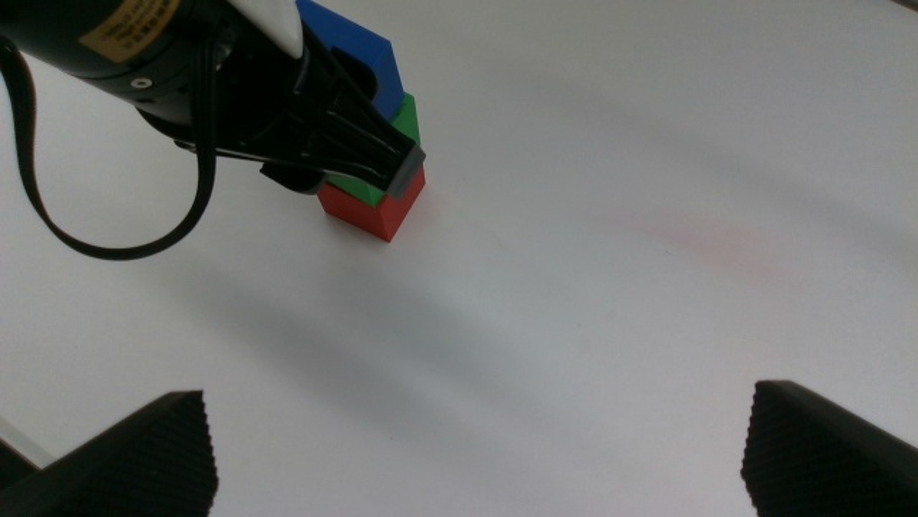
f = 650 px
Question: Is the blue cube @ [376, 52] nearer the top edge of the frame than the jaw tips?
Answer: Yes.

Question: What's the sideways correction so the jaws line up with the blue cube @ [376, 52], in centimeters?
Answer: Left by 5 centimeters.

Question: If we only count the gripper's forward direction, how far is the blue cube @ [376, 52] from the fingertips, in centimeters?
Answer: 21 centimeters.

